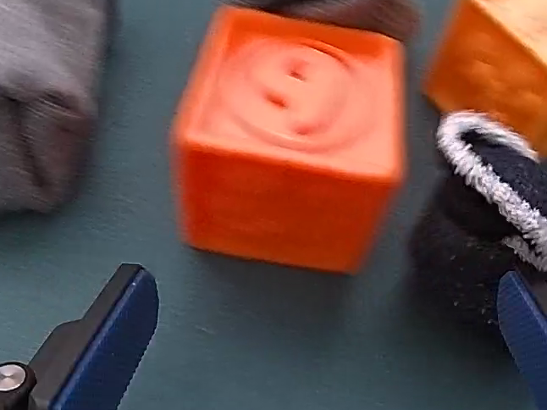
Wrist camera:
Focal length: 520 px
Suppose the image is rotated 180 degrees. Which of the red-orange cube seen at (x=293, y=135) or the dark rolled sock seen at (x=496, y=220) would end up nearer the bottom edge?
The red-orange cube
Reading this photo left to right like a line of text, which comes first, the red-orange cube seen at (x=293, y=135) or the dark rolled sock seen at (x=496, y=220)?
The red-orange cube
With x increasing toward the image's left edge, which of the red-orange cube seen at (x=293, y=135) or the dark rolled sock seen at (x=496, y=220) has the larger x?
The red-orange cube
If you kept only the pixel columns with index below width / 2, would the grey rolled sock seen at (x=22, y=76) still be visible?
Yes
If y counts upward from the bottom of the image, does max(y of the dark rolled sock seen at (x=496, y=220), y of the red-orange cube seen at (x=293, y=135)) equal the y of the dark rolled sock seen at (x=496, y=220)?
No
